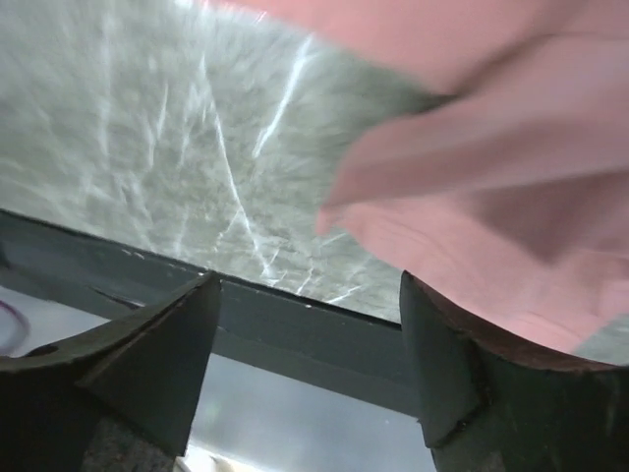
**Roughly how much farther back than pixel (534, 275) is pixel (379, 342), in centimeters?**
roughly 7.8 cm

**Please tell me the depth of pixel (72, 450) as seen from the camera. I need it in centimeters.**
roughly 6.6 cm

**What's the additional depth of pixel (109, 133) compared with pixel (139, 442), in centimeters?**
roughly 12.2 cm

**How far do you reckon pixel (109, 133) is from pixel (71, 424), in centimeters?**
roughly 18.3 cm

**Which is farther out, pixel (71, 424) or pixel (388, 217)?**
pixel (388, 217)

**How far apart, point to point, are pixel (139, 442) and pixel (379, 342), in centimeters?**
roughly 19.8 cm

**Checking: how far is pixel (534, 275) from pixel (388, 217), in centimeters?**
roughly 7.6 cm

